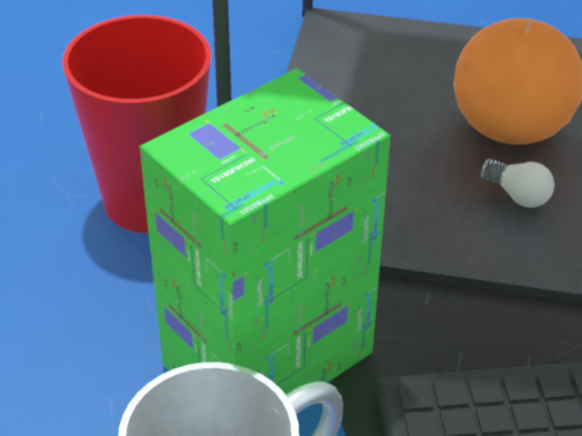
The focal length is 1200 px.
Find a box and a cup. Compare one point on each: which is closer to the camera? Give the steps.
Box: pixel (268, 233), depth ≈ 54.6 cm
Cup: pixel (128, 124), depth ≈ 67.5 cm
Compare the depths: 54.6 < 67.5
Closer: box
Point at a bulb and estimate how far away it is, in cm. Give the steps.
Pixel: (521, 181)
Edges: (490, 181), (553, 186)
Span in the image = √((553 − 490)² + (186 − 181)²) = 63 px
Actual span ≈ 4.1 cm
Distance = focal length × actual span / span in the image = 1200 × 4.1 / 63 = 78.1 cm
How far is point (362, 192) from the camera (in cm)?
57.9
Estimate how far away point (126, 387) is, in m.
0.66
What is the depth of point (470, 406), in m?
0.64
